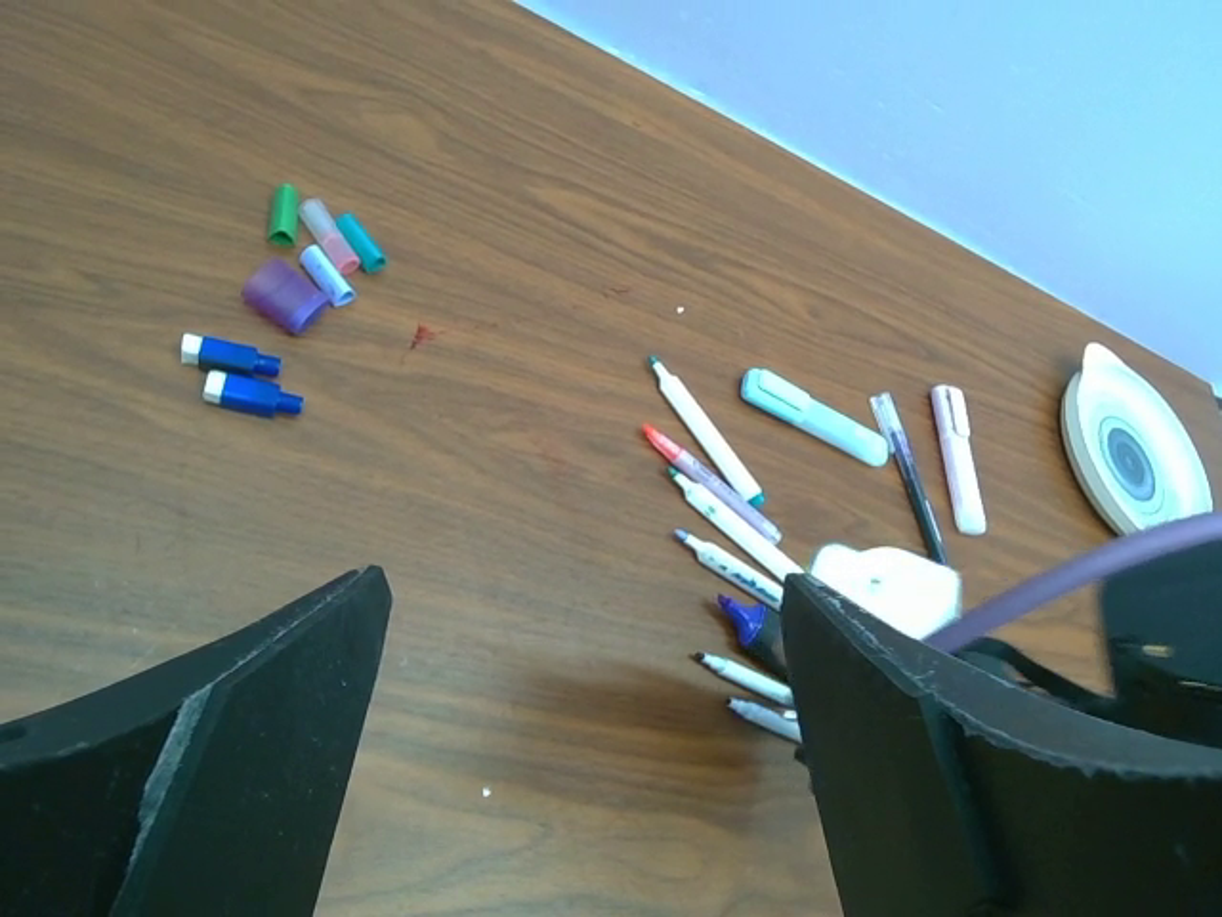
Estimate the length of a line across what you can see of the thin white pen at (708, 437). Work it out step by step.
True span ≈ 11.1 cm
Opposite edges: (649, 358), (759, 504)
Apparent span = sqrt((759 - 649)^2 + (504 - 358)^2) = 183 px
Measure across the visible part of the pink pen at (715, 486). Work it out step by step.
True span ≈ 10.5 cm
Opposite edges: (641, 428), (779, 536)
Apparent span = sqrt((779 - 641)^2 + (536 - 428)^2) = 175 px
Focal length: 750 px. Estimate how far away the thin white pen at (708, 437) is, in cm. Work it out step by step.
Distance = focal length * true span / apparent span = 750 * 11.1 / 183 = 45.5 cm
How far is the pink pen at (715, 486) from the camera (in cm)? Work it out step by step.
Distance = focal length * true span / apparent span = 750 * 10.5 / 175 = 45.0 cm
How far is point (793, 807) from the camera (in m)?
0.39
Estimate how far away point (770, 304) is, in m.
0.53
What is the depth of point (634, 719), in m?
0.37
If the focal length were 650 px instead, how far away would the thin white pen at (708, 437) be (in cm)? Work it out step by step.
Distance = focal length * true span / apparent span = 650 * 11.1 / 183 = 39.4 cm
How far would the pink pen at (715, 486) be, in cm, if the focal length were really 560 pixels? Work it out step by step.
Distance = focal length * true span / apparent span = 560 * 10.5 / 175 = 33.6 cm
